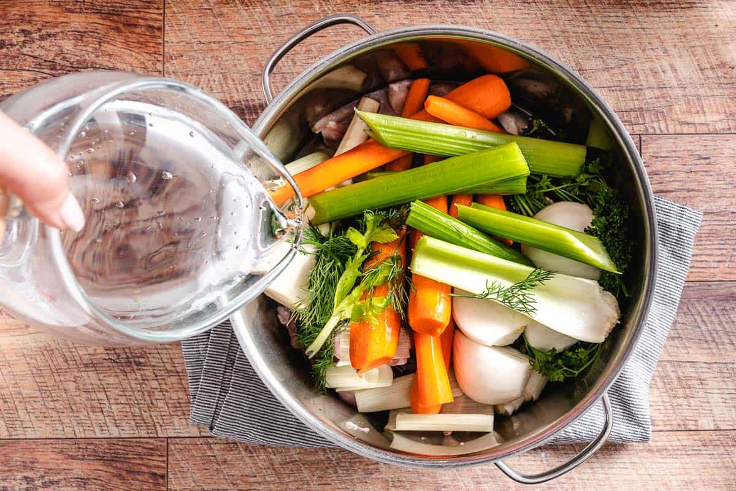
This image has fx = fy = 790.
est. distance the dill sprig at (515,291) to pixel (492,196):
8.4 cm
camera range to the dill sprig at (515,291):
56.9 cm
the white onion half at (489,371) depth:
58.6 cm
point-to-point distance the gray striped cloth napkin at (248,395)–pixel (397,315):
14.1 cm
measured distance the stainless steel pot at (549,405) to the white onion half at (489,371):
5.4 cm
